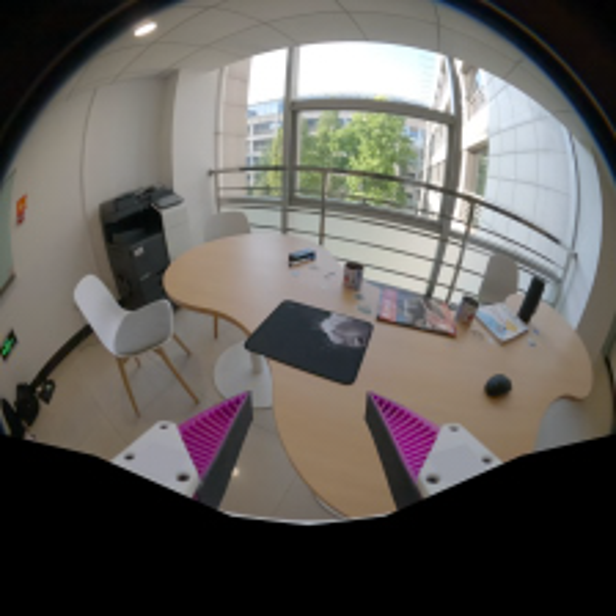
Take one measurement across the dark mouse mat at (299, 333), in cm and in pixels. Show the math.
Real size ~ 30.1 cm
Edge pixels: (261, 321), (363, 355)
Apparent size = sqrt((363 - 261)**2 + (355 - 321)**2) = 108 px
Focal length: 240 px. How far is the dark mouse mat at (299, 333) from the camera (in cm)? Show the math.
Distance = focal length * real size / apparent size = 240 * 30.1 / 108 = 66.9 cm
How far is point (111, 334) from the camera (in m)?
0.97
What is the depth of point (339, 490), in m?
0.32
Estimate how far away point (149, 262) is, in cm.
155.8
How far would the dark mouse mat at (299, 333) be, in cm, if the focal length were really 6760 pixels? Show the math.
Distance = focal length * real size / apparent size = 6760 * 30.1 / 108 = 1884.0 cm
